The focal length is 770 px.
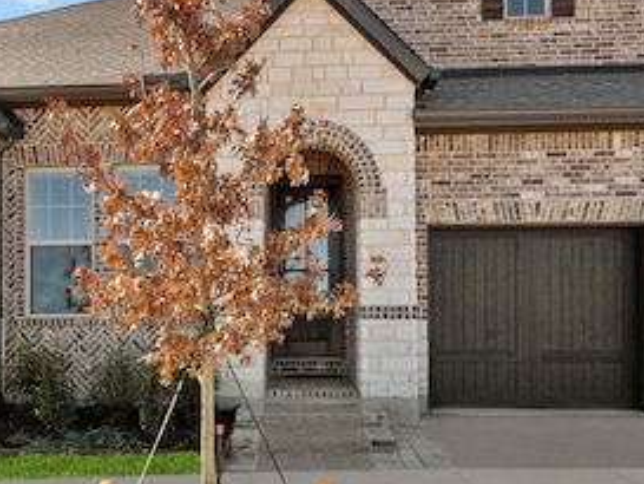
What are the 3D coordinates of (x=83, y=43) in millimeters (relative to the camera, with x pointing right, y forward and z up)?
(-3856, 12109, 3195)

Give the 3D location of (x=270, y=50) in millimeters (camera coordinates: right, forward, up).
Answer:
(-684, 9815, 2441)

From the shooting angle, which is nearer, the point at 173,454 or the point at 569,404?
the point at 173,454

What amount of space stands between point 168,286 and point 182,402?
494 centimetres

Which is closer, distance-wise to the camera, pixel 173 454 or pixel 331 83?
pixel 173 454

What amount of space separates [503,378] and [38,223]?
6803mm

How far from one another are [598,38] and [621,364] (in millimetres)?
4836

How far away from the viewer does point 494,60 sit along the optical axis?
11.9m

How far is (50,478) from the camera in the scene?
714cm

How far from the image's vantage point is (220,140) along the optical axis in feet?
16.2

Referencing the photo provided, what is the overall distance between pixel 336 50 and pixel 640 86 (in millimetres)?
4303

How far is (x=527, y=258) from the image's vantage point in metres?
10.7

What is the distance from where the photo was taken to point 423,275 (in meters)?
10.3

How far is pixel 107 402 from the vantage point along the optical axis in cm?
951

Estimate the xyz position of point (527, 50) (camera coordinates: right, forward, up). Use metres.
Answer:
(3.05, 11.93, 2.88)

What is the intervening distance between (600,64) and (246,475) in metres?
8.28

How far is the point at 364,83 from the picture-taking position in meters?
9.82

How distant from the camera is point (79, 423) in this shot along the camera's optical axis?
9.25m

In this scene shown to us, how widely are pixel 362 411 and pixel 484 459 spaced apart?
1682mm

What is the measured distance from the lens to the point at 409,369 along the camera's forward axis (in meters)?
9.73

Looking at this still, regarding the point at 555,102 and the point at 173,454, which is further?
the point at 555,102
